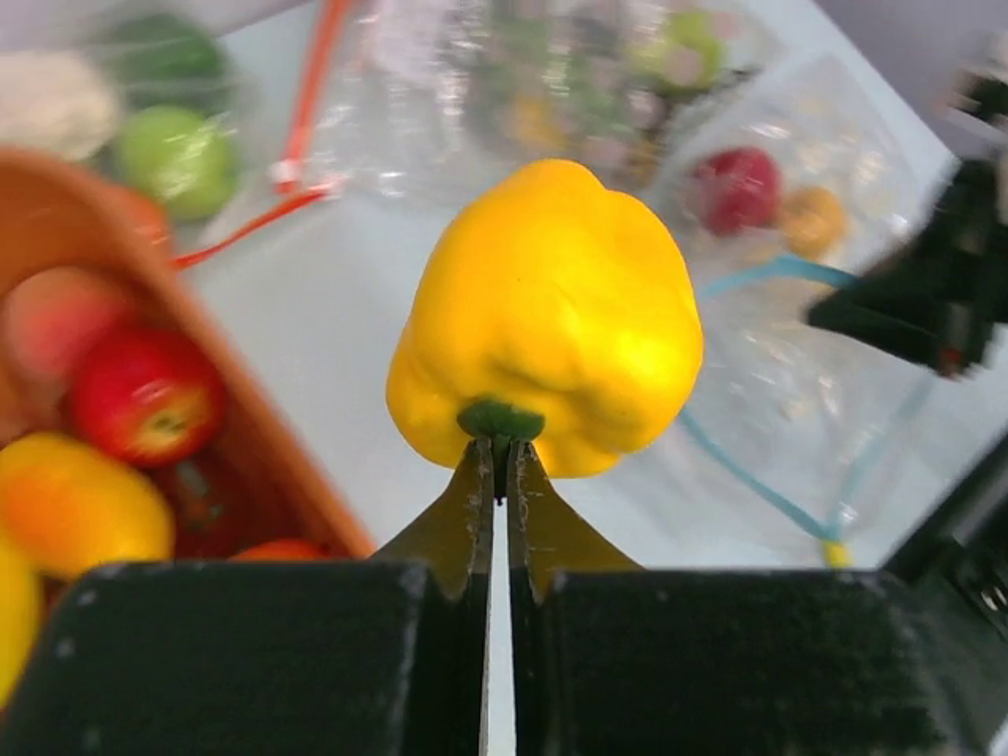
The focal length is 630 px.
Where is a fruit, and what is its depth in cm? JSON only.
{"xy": [148, 397], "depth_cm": 35.1}
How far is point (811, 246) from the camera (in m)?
0.51
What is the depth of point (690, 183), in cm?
53.7
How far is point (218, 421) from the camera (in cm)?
38.4
